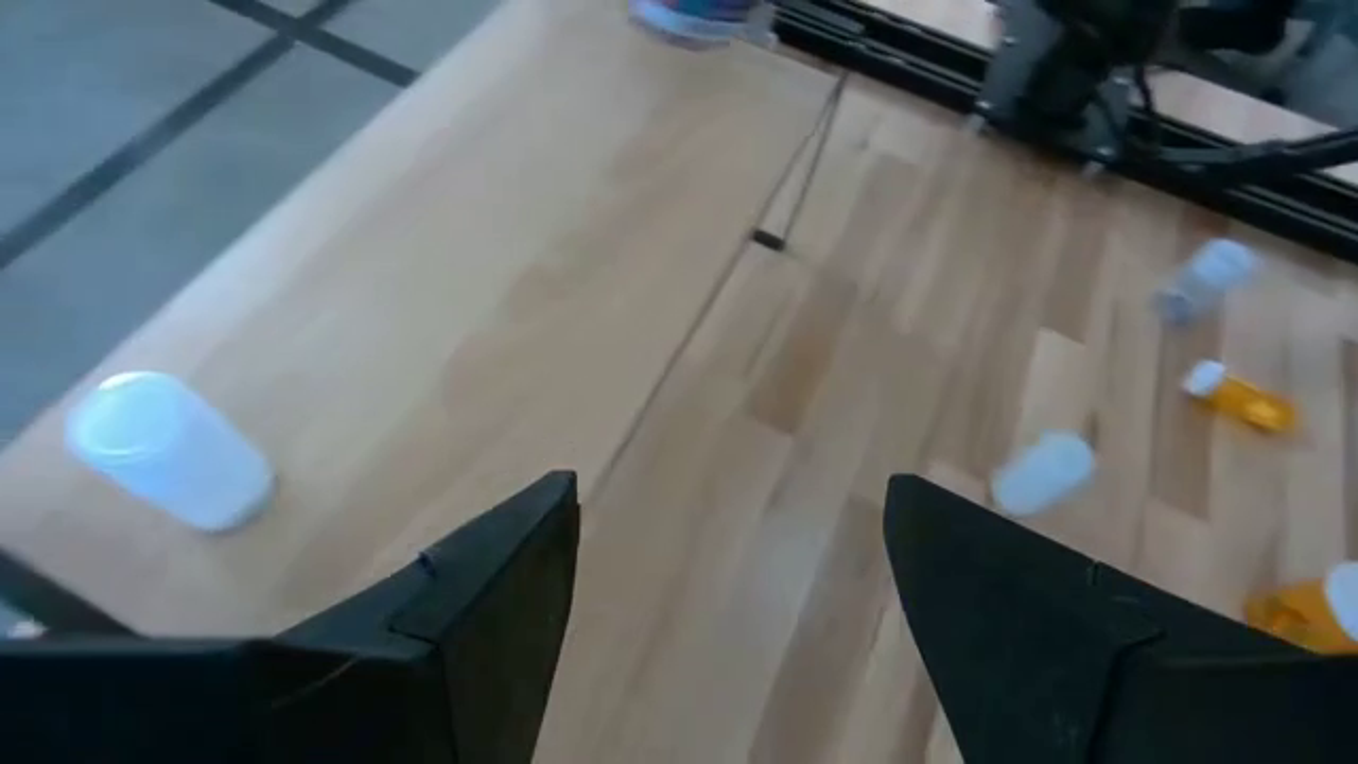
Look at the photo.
the depth move for the small orange medicine bottle at x=1223, y=391 to reach the white bottle at x=153, y=438, relative to the camera, is closer
To reach the horizontal middle of the picture, the white bottle at x=153, y=438 must slide right.
Relative to the small orange medicine bottle at x=1223, y=391, the white bottle at x=153, y=438 is on the left in the image.
